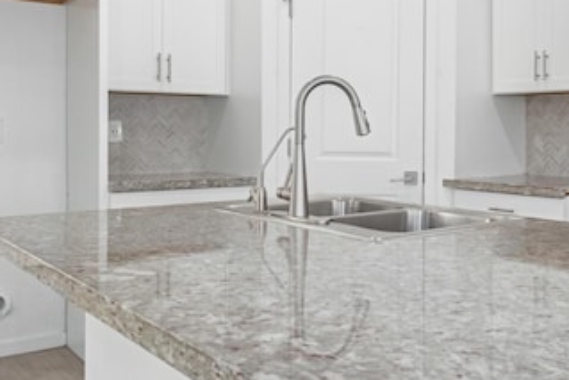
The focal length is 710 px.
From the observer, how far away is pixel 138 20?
3.68 metres

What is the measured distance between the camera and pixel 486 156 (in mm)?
3674

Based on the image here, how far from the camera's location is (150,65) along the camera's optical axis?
12.2 feet

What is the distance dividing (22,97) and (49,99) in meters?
0.12

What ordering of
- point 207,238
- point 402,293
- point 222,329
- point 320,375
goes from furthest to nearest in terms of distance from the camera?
point 207,238
point 402,293
point 222,329
point 320,375

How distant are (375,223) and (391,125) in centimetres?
169

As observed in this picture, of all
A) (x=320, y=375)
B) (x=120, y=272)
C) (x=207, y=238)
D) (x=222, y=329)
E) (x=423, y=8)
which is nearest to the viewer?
(x=320, y=375)

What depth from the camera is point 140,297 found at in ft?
3.28

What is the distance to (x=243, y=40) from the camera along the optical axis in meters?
3.85

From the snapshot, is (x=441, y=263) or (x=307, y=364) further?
(x=441, y=263)

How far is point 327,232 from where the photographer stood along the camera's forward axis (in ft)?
5.04

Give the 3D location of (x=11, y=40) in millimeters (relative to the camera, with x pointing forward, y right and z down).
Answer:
(3726, -1345, -756)

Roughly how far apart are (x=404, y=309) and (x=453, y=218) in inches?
38.9

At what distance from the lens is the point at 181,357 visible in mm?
789

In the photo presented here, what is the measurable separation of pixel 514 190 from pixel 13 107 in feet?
8.21

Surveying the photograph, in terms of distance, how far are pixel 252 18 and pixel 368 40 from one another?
24.9 inches

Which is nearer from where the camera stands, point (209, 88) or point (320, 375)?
point (320, 375)

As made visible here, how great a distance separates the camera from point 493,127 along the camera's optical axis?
369 centimetres

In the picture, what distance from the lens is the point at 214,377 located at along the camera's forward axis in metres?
0.72

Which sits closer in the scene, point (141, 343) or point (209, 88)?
point (141, 343)

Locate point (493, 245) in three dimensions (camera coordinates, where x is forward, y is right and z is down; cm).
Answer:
(136, 41, 11)

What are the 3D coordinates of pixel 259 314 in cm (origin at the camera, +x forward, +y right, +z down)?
(88, -3, 15)

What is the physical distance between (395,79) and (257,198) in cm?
184
